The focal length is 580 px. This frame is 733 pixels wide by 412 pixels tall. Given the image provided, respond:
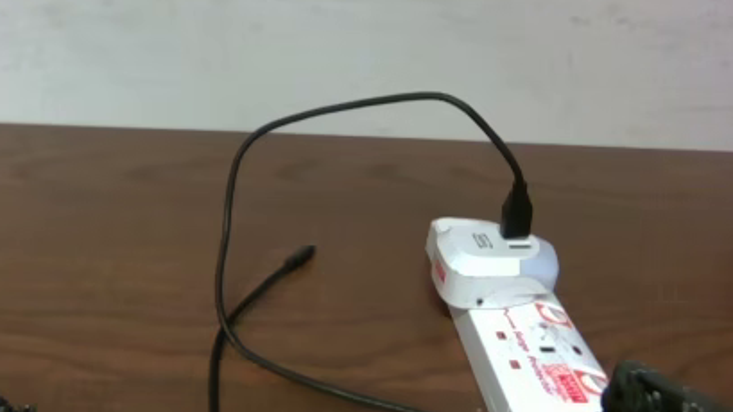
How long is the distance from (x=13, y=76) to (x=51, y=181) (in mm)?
162

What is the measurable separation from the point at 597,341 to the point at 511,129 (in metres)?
0.298

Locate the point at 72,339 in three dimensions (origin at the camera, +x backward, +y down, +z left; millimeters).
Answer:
(-316, 78, 170)

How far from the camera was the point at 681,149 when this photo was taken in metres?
0.637

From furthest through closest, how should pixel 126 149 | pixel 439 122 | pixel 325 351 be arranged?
pixel 439 122 → pixel 126 149 → pixel 325 351

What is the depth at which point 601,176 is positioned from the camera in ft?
1.851

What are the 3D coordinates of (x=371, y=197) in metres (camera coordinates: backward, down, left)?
(-0.492, -0.007, -0.003)

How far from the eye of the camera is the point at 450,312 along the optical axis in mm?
358

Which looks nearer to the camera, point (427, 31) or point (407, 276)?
point (407, 276)

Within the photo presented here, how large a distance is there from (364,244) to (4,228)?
0.880ft

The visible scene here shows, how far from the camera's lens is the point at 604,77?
60.0 cm

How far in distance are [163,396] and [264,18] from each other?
377mm

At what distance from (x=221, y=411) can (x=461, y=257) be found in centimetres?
15.5

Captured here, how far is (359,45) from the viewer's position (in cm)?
56.5

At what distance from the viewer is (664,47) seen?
591 mm

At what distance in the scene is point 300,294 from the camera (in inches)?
14.69

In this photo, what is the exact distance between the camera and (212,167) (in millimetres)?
511

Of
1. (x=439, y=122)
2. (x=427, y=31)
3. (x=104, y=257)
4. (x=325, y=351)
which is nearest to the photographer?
(x=325, y=351)

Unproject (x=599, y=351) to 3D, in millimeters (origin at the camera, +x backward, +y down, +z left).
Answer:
(-356, 86, -134)

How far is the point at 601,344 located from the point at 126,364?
0.277 meters

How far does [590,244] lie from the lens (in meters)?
0.459

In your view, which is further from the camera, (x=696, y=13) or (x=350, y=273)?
(x=696, y=13)

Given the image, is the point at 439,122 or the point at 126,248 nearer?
the point at 126,248
